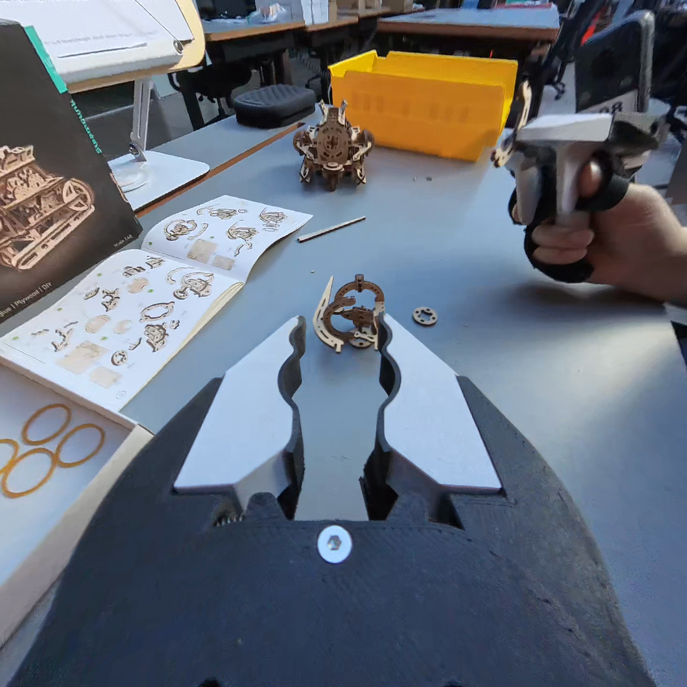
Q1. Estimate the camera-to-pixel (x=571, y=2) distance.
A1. 2.84 m

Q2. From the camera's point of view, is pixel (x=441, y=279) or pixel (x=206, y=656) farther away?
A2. pixel (x=441, y=279)

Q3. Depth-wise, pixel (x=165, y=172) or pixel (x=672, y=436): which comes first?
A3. pixel (x=672, y=436)

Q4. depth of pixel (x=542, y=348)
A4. 0.24 m

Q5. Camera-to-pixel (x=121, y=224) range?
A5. 0.32 m

